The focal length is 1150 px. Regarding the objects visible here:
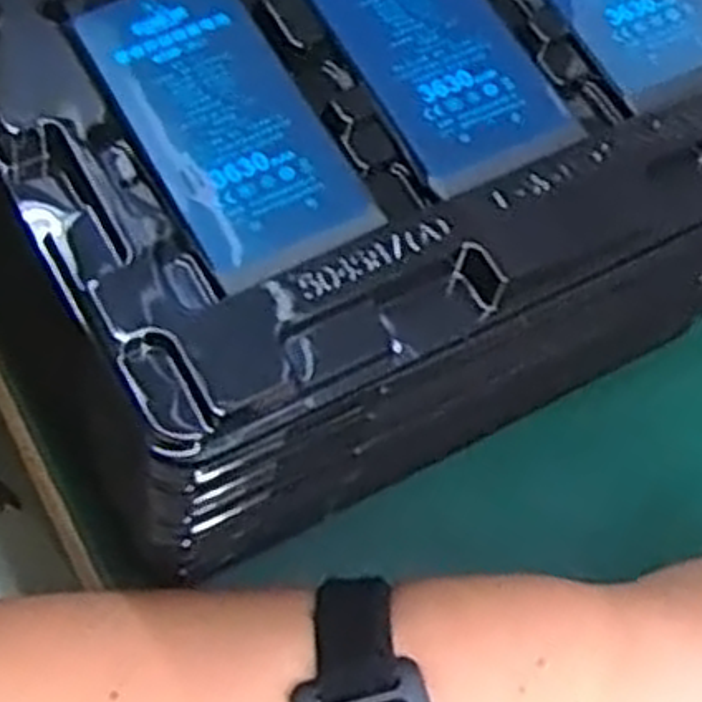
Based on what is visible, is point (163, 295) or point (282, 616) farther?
point (282, 616)

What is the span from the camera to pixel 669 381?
16.87 inches

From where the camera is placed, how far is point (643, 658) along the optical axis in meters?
0.319

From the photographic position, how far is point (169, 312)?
0.251 metres

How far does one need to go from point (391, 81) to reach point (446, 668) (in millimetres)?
155

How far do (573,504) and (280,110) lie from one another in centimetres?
19.2

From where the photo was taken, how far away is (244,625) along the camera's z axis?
32.3cm

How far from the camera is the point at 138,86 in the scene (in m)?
0.281

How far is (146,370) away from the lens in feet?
0.821

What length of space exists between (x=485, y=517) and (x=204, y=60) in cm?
19.1

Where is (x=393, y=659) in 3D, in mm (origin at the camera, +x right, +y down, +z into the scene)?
(11, 83, 313)

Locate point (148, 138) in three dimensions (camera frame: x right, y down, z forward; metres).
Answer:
(-0.049, -0.051, 0.274)

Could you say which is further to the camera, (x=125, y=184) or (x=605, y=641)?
(x=605, y=641)

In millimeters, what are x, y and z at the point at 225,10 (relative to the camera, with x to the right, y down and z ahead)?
(-32, -88, 294)

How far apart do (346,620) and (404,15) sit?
0.165 meters

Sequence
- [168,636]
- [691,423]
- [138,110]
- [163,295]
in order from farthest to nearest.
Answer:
[691,423] > [168,636] > [138,110] > [163,295]

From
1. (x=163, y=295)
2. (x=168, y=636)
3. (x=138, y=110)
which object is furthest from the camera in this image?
(x=168, y=636)

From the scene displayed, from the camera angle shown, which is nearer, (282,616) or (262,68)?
(262,68)

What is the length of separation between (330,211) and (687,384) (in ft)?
0.676

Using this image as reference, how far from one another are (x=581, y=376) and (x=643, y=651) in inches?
4.61

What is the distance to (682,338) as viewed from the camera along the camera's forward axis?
0.436m

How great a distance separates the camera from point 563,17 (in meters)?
0.308

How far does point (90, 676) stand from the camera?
0.302 m
